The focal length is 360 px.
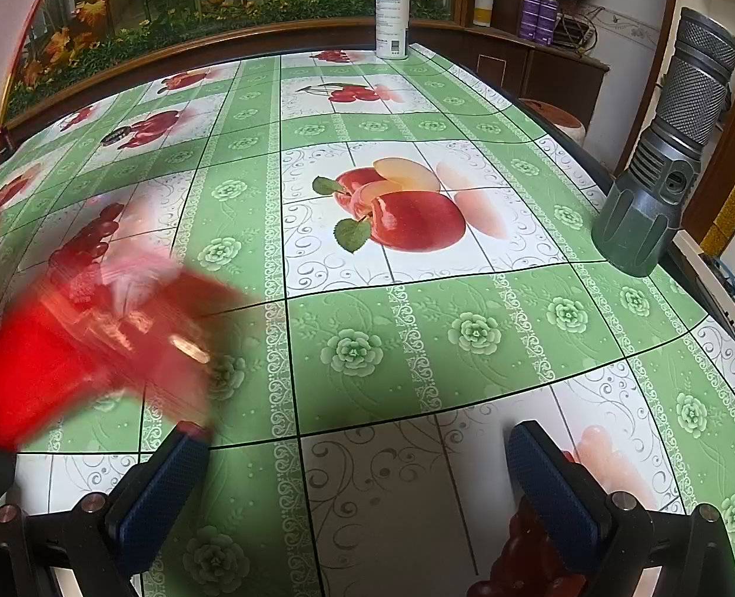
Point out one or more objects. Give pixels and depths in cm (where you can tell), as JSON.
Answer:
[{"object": "white spray bottle", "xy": [391, 3]}, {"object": "tablecloth", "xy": [405, 340], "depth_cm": 13.5}, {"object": "large grey flashlight", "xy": [664, 152]}]

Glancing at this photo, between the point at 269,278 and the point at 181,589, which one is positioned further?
the point at 269,278

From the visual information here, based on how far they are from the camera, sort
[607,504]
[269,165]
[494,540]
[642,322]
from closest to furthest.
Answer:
[607,504] → [494,540] → [642,322] → [269,165]

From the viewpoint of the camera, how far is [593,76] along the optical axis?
1.019m

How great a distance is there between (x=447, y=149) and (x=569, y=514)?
0.234 metres

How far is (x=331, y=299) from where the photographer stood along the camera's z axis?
146 mm

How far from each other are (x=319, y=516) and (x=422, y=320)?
0.268ft

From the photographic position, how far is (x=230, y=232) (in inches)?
6.89

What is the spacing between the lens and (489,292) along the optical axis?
152 millimetres

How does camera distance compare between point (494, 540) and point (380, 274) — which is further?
point (380, 274)

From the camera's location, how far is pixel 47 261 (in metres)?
0.164

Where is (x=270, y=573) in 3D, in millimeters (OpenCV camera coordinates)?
(-28, 80, 80)

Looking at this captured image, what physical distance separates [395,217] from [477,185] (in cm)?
6.5

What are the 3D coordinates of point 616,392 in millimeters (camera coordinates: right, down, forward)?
(103, 37, 120)

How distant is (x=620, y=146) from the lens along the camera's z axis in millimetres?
1106

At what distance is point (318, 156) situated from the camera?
0.225 metres

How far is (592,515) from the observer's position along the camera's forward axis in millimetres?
58

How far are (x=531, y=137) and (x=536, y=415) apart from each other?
9.52 inches
